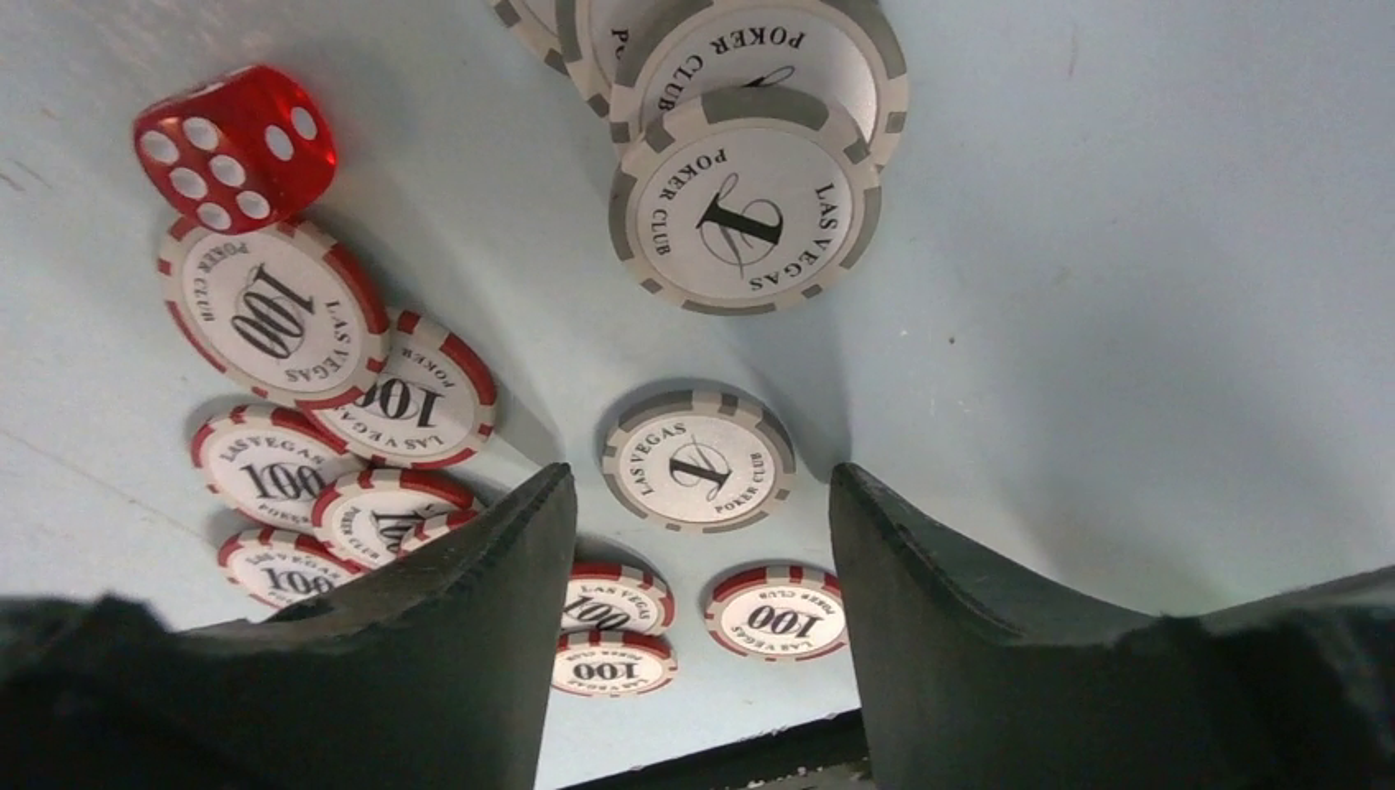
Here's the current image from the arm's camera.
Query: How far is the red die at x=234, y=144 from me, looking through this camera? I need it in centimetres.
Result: 9.1 cm
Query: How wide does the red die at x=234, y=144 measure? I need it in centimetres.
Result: 2.3 cm
